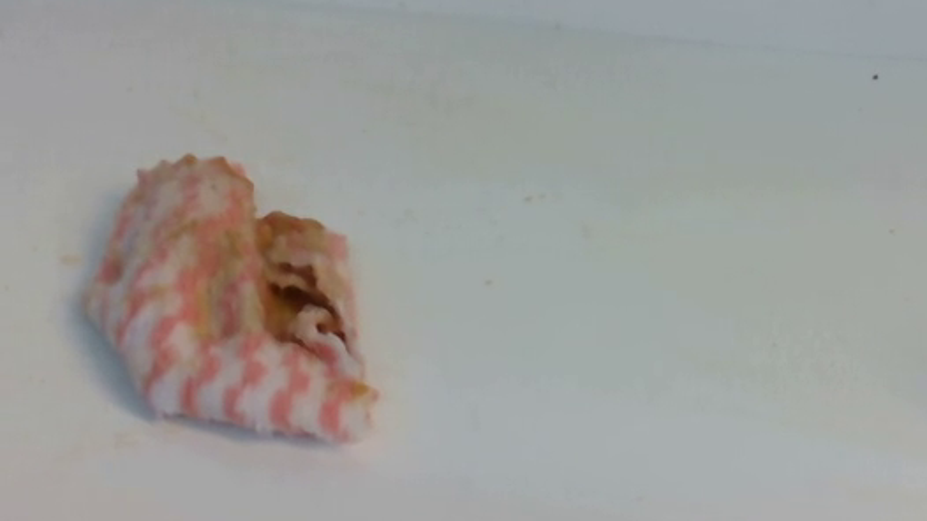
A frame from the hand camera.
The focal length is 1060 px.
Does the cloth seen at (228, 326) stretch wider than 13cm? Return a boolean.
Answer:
False
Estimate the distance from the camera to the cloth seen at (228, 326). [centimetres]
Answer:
~33.6cm.
